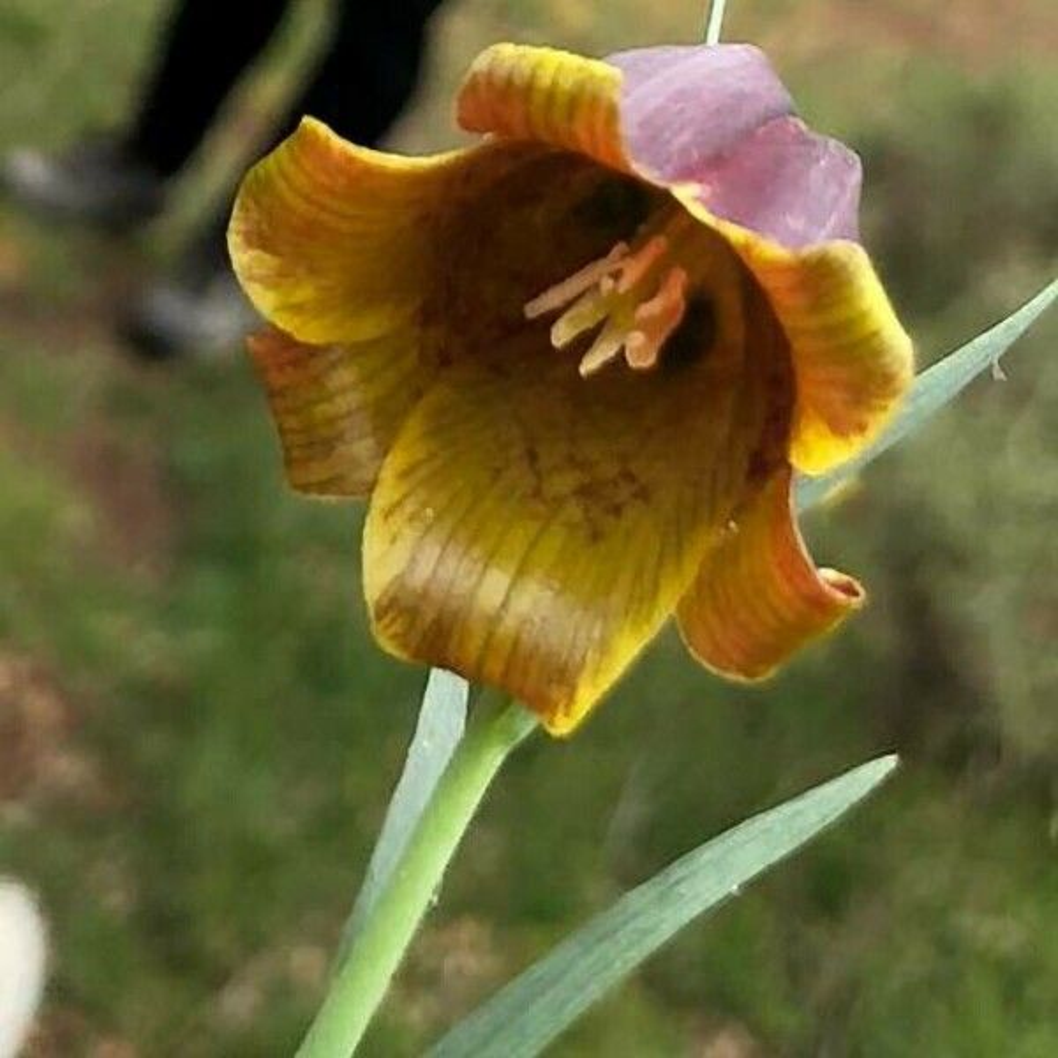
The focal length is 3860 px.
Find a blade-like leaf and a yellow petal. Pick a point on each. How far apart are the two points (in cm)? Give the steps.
Blade-like leaf: at (413, 789), depth ~ 24.1 cm
Yellow petal: at (551, 519), depth ~ 20.9 cm
Offset in the image plane ~ 1.9 cm
Depth offset = 24.1 - 20.9 = 3.2 cm
Total distance = sqrt(offset in the image plane**2 + depth offset**2) = sqrt(1.9**2 + 3.2**2) = 3.7 cm
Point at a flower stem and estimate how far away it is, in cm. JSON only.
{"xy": [415, 884], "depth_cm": 21.6}
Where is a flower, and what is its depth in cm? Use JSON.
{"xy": [579, 362], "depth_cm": 21.8}
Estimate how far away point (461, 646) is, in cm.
20.6
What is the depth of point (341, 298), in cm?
20.9
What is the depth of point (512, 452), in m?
0.212
